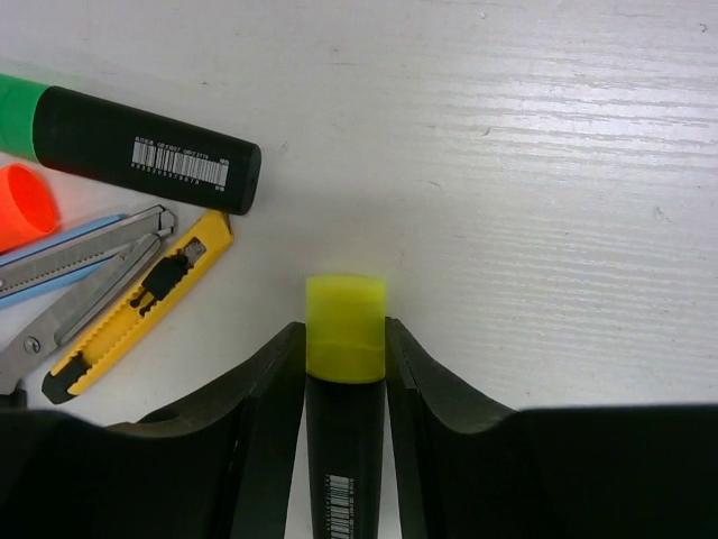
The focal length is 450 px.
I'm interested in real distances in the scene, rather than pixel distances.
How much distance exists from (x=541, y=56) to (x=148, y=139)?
12.3 cm

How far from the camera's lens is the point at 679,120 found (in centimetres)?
12.6

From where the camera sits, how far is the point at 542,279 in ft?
0.462

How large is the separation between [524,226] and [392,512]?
11.6 centimetres

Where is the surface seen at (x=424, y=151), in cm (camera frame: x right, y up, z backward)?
(2.0, 3.8, -14.0)

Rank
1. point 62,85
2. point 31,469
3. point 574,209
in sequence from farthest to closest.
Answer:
point 62,85
point 574,209
point 31,469

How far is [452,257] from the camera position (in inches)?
5.68

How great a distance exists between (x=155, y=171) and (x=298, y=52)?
0.060 metres

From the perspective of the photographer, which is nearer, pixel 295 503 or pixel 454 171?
pixel 454 171

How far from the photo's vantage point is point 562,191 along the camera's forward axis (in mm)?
135

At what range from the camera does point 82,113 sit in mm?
141

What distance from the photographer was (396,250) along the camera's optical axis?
14.7 cm

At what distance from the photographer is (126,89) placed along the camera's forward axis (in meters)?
0.152

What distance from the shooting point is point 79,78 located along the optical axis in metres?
0.154

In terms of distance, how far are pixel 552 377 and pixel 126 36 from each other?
0.183 meters

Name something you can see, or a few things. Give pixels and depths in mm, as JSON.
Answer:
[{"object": "yellow cap", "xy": [346, 309], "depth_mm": 135}, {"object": "yellow cutter", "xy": [140, 301], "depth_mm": 160}]

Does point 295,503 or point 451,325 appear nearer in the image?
point 451,325

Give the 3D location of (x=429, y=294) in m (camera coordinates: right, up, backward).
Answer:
(0.023, -0.007, -0.148)
